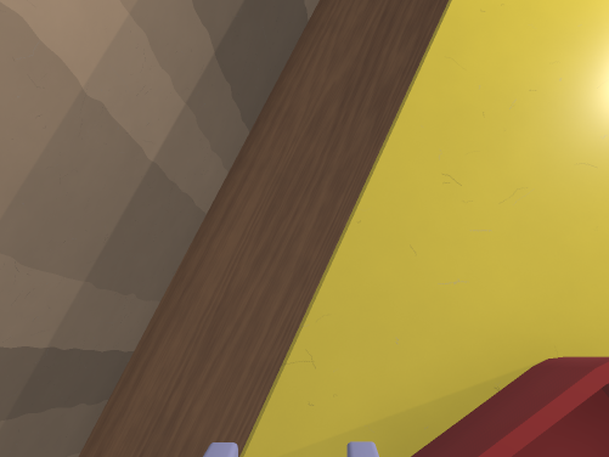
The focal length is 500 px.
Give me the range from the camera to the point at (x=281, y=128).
By my estimate, the point at (x=281, y=128) is 40.9 inches from the camera.
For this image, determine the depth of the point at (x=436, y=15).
The depth of the point at (x=436, y=15) is 42.6 inches.
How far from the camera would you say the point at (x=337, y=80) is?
In this image, the depth of the point at (x=337, y=80) is roughly 41.6 inches.
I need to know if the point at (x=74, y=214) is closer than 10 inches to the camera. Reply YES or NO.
NO
